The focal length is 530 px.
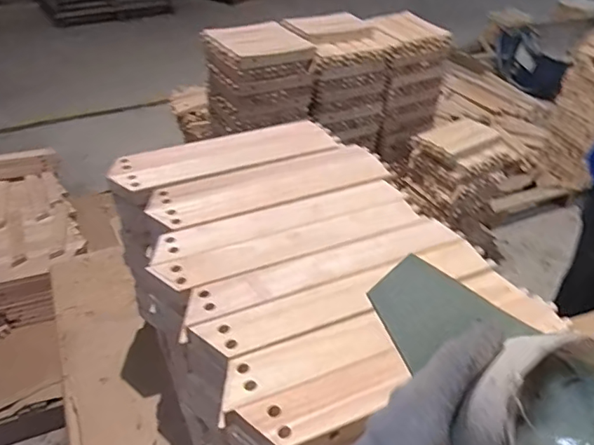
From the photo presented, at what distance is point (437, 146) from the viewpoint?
174.8 cm

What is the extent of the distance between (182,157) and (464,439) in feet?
1.661

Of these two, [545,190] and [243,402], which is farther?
[545,190]

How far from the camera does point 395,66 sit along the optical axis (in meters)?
1.728

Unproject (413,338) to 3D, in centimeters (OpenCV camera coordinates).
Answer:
(6.0, 5.9, 27.0)

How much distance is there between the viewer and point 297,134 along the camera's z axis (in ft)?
2.328

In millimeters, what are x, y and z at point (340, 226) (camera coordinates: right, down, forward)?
(47, 5, 565)

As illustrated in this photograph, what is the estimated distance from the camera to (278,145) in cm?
68.6

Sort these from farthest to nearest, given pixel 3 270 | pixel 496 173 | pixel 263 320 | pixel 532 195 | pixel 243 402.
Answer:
1. pixel 532 195
2. pixel 496 173
3. pixel 3 270
4. pixel 263 320
5. pixel 243 402

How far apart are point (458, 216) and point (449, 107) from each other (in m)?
1.070

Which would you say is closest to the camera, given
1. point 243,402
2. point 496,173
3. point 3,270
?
point 243,402

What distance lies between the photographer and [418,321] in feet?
0.893

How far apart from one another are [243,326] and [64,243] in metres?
1.439

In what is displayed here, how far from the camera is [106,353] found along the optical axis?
29.88 inches

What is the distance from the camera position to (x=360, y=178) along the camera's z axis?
633mm

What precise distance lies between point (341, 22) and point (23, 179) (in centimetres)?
128.0

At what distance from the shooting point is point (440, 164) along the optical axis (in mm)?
1768

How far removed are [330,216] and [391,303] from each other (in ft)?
1.019

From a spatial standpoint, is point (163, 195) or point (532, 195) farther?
point (532, 195)

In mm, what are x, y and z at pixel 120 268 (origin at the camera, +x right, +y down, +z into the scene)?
(-303, 80, 915)

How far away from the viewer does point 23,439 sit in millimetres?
1486

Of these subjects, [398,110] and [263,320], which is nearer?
[263,320]

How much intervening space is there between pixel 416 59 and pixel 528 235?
0.985 meters
